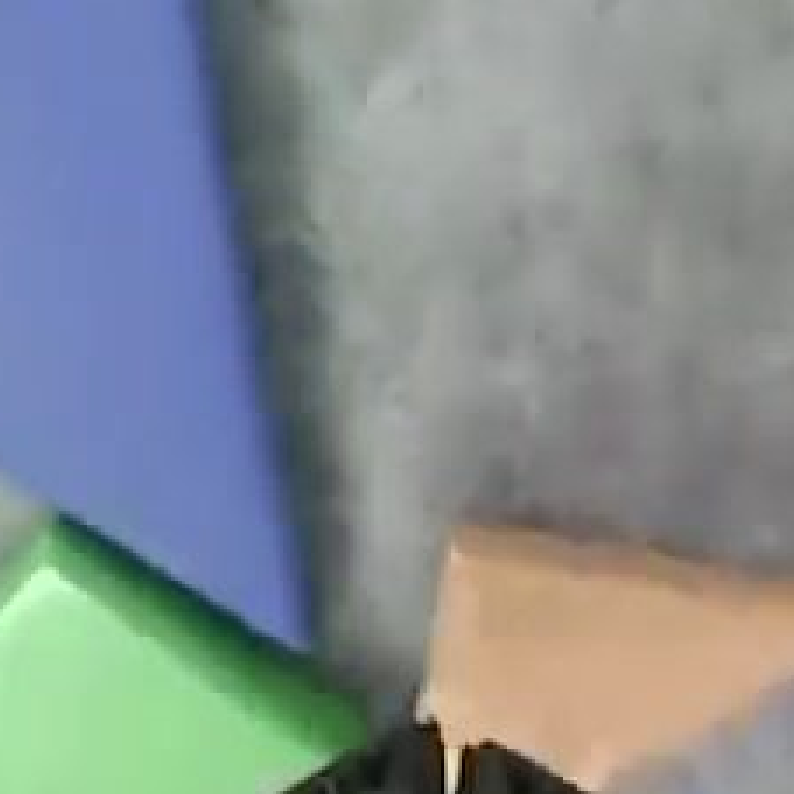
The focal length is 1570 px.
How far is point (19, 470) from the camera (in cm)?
11.9
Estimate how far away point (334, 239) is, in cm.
12.1
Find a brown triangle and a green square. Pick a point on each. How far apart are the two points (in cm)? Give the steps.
Brown triangle: at (631, 641), depth ≈ 12.5 cm
Green square: at (64, 729), depth ≈ 12.7 cm
Offset in the image plane ≈ 4.6 cm
Depth offset = 12.7 − 12.5 = 0.2 cm
Total distance = √(offset in the image plane² + depth offset²) = √(4.6² + 0.2²) = 4.6 cm
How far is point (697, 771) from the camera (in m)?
0.138
